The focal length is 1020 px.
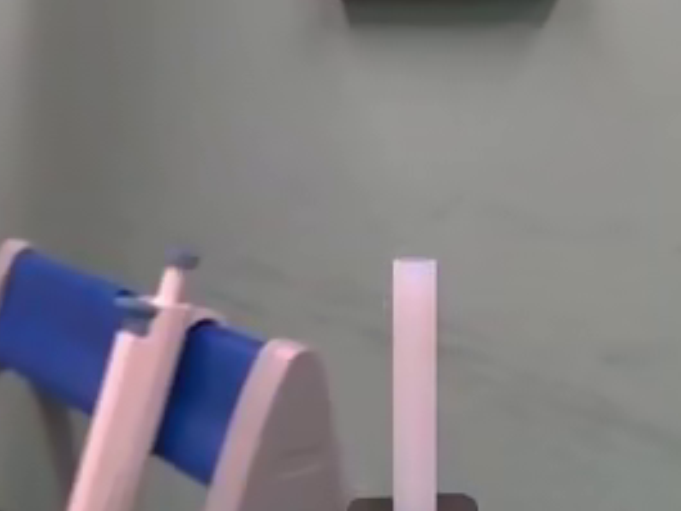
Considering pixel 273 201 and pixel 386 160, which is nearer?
pixel 386 160

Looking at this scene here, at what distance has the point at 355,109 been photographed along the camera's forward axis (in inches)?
37.02

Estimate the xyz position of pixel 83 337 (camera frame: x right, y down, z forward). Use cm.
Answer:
(-14.5, 4.5, 57.7)

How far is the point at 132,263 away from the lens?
4.032ft

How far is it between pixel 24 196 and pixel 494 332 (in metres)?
0.833

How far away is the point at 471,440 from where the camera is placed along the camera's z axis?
0.862 m

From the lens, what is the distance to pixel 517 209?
813 millimetres

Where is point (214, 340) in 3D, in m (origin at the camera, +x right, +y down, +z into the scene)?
(-0.061, 0.040, 0.494)

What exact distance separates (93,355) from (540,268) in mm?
380

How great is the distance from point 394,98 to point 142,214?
42.3cm

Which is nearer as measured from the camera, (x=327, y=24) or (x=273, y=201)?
(x=327, y=24)

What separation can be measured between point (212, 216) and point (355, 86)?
0.842 feet

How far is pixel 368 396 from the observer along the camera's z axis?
37.27 inches

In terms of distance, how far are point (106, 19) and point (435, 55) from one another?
1.822ft

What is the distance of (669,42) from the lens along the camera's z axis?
0.712 meters

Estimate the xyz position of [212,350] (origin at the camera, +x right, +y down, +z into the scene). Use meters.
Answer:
(-0.062, 0.045, 0.493)

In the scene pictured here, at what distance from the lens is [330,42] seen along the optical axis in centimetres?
96.3

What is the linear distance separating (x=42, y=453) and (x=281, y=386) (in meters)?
1.117

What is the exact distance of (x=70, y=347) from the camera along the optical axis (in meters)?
0.584

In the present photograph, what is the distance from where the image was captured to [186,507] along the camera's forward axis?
1.160 m
